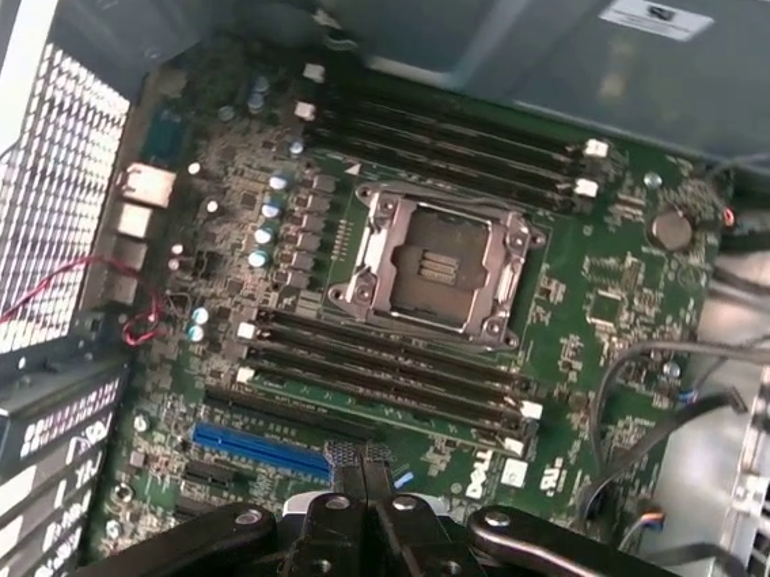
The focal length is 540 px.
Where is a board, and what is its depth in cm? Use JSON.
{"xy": [579, 321], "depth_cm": 28.4}
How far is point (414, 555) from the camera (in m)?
0.09
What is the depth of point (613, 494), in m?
0.28
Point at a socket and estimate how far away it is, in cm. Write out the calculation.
Location: (436, 266)
Edges: (359, 250), (519, 281)
Size in the image = sqrt((519 - 359)^2 + (281 - 250)^2) = 163 px
Actual size ≈ 8.5 cm
Distance = focal length * actual size / size in the image = 540 * 8.5 / 163 = 28.2 cm
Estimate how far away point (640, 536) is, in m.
0.28
